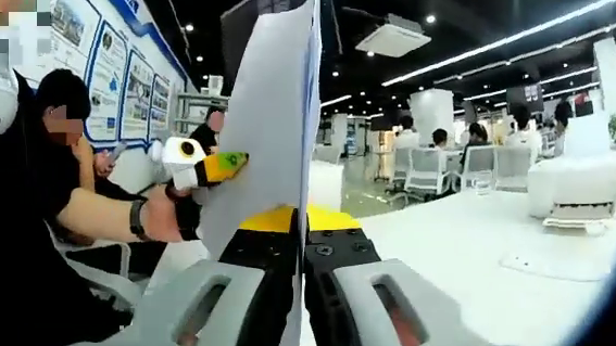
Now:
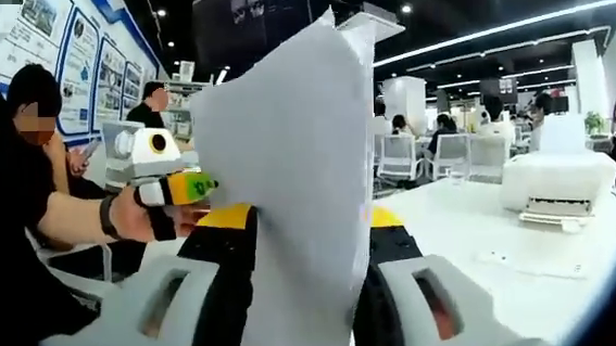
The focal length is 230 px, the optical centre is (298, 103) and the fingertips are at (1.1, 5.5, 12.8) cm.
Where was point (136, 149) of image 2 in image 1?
[166, 152]
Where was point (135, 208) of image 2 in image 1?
[165, 206]
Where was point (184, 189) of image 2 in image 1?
[217, 165]
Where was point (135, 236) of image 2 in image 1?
[162, 237]
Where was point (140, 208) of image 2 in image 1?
[170, 204]
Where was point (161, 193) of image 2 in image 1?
[195, 176]
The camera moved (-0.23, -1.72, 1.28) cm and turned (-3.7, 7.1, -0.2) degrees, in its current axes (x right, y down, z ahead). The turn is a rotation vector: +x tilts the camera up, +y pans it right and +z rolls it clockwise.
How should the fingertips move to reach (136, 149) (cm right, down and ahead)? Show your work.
In image 1: (166, 152)
Lens distortion: too large to triangulate
Depth by eye ≈ 22.4 cm
Right of the camera ≈ -19.6 cm
Down from the camera ≈ 5.6 cm
Offset = (right, down, depth) − fingertips = (-19.6, 5.6, 22.4) − (1.1, 5.5, 12.8) = (-20.7, 0.1, 9.6) cm
Between the fingers? no
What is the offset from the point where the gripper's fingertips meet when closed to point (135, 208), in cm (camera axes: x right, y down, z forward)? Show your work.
In image 1: (165, 206)
Lens distortion: too large to triangulate
Depth by eye ≈ 20.7 cm
Right of the camera ≈ -20.0 cm
Down from the camera ≈ 13.0 cm
Offset = (right, down, depth) − fingertips = (-20.0, 13.0, 20.7) − (1.1, 5.5, 12.8) = (-21.1, 7.5, 7.9) cm
Between the fingers? no
